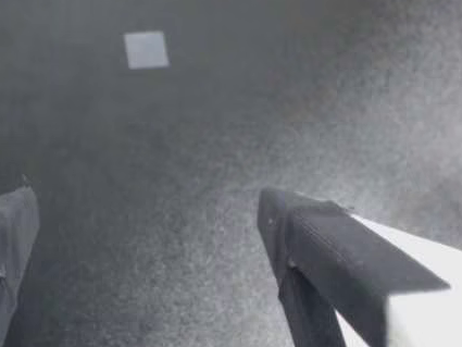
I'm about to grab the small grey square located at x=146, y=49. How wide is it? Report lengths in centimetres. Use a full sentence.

The small grey square located at x=146, y=49 measures 1.8 centimetres across.

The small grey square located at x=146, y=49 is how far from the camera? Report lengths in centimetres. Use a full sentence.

By my estimate, the small grey square located at x=146, y=49 is 32.5 centimetres from the camera.

